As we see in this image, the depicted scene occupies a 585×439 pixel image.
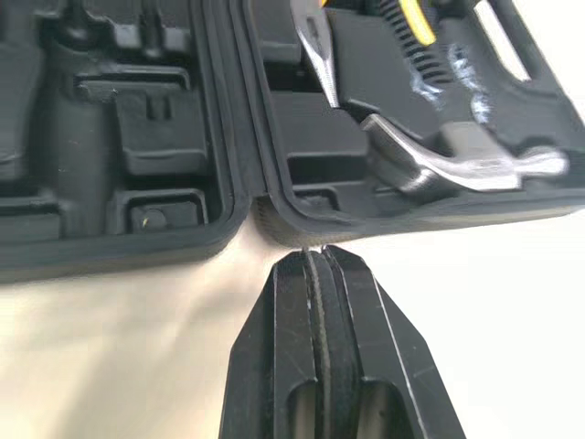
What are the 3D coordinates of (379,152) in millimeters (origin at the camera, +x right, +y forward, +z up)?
(38, 156, 30)

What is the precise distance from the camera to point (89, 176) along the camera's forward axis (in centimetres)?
12.5

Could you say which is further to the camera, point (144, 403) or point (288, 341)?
point (144, 403)

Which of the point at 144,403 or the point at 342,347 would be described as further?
the point at 144,403

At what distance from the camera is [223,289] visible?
0.132 metres

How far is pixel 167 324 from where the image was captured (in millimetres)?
122

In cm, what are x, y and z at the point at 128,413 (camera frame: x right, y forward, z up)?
(-5.0, 10.9, -5.9)

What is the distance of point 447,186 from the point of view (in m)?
0.153

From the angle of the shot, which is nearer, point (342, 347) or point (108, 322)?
point (342, 347)

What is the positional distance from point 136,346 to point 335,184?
0.309 ft

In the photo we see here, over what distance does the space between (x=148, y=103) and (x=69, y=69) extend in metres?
0.036

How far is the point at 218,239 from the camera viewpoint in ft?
0.365

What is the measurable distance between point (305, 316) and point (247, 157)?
0.076 m

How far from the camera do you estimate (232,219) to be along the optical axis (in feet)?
0.379

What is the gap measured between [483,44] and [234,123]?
158 millimetres

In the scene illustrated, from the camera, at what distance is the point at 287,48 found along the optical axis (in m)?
0.161

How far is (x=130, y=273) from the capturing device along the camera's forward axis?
0.125 m

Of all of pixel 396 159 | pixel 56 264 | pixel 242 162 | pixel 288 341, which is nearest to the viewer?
pixel 288 341

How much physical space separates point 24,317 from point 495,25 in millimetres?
274

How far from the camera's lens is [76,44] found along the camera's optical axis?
0.460 feet

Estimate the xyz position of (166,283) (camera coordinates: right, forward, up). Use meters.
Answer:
(-0.045, 0.127, -0.022)

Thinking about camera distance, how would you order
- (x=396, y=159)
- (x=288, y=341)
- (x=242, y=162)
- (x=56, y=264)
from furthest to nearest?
(x=396, y=159) > (x=242, y=162) > (x=56, y=264) > (x=288, y=341)

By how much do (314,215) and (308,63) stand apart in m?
0.078
